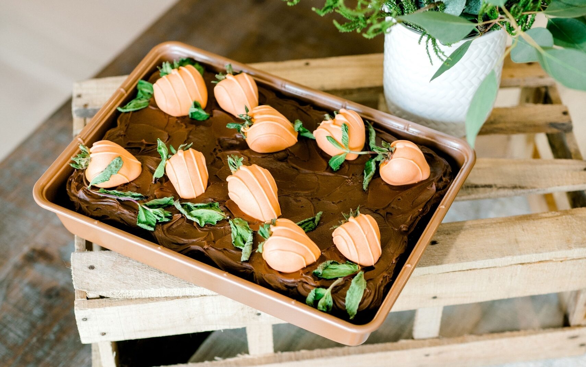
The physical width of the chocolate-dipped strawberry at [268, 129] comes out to 39 mm.
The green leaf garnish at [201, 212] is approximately 18 mm in width.
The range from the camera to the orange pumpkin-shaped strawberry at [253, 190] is 686 mm.
